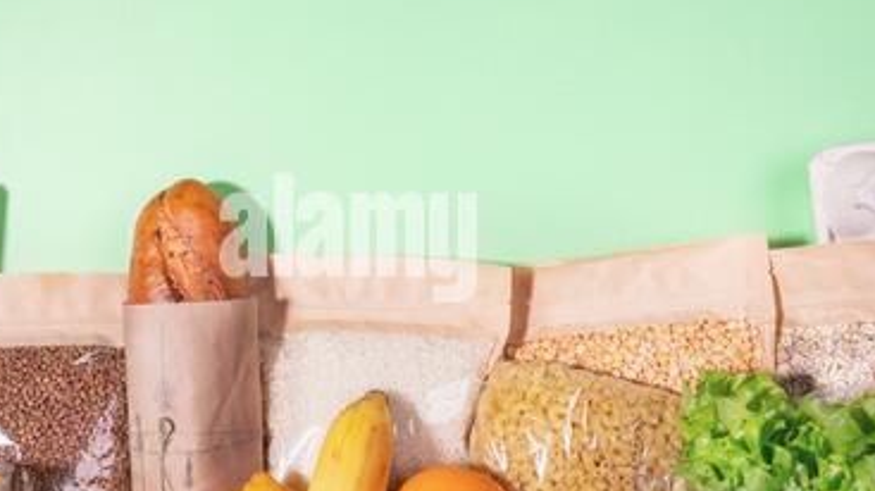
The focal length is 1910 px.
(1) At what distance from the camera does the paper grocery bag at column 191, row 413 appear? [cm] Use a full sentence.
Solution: The depth of the paper grocery bag at column 191, row 413 is 101.8 cm.
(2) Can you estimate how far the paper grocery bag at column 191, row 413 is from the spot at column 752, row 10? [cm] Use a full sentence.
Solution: Taking depth into account, the spot at column 752, row 10 and the paper grocery bag at column 191, row 413 are 40.7 cm apart.
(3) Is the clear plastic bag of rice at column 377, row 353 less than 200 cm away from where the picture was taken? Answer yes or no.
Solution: Yes.
